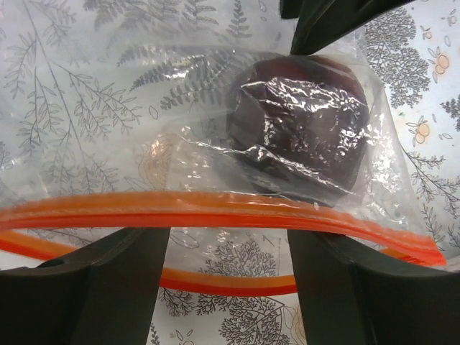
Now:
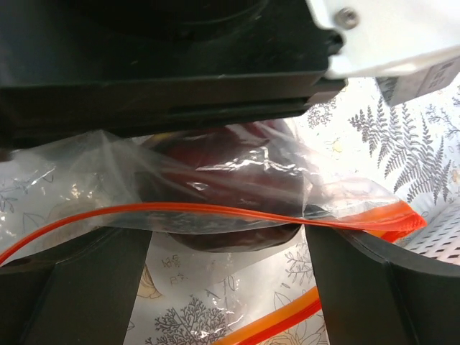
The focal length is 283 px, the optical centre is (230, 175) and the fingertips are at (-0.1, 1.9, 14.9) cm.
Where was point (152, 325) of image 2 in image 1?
[213, 250]
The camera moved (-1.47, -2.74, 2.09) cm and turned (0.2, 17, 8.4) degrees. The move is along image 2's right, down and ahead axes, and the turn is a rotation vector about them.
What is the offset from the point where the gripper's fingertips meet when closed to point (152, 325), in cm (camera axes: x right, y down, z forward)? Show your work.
In image 1: (213, 250)
Lens distortion: small
Without the rotation = (213, 250) rotated by (-0.2, -17, -8.4) degrees = (137, 264)
Shift in y = 264 - 325 = -61 px
Pixels from centre = 264 - 175 = 89 px
Depth = (focal length * move down - pixels from centre * move ahead) / shift = (283 * (-2.74) - 89 * 2.09) / (-61) = (-775.42 - 186.01) / (-61) = -961.43 / (-61) = 15.8 cm
Right of the camera = (x - centre x) * depth / focal length = (152 - 230) * 15.8 / 283 = -4.4 cm
Down from the camera = (y - centre y) * depth / focal length = (325 - 175) * 15.8 / 283 = 8.4 cm
Offset = (right, down, depth) - fingertips = (-4.4, 8.4, 15.8) - (-0.1, 1.9, 14.9) = (-4.3, 6.5, 0.9) cm
Between the fingers? no
